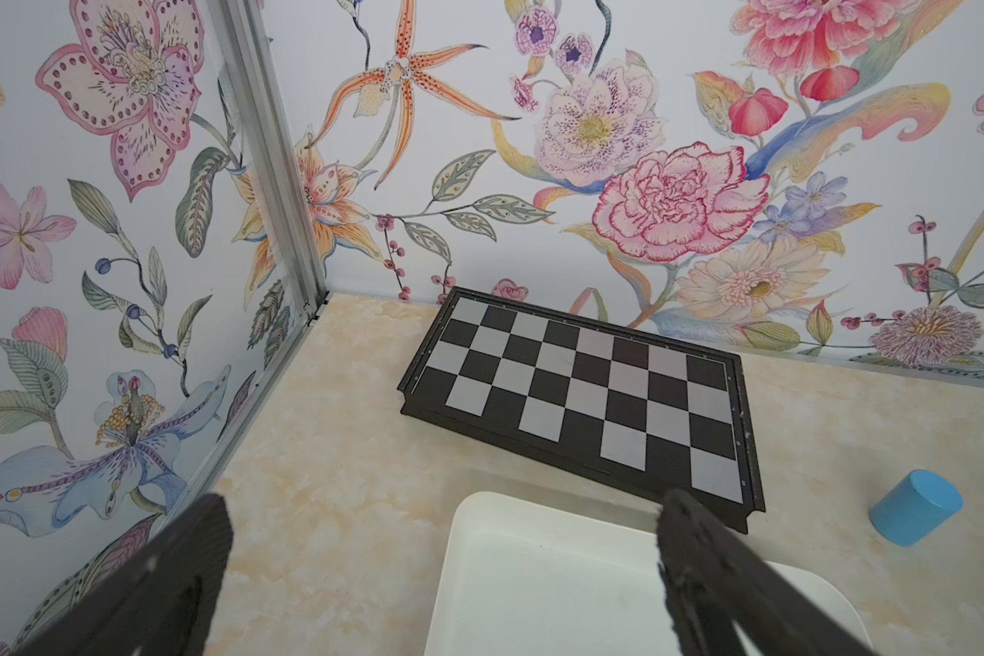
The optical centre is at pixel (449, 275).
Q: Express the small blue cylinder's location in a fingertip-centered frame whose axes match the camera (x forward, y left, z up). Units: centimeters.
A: (22.3, -35.1, -10.5)
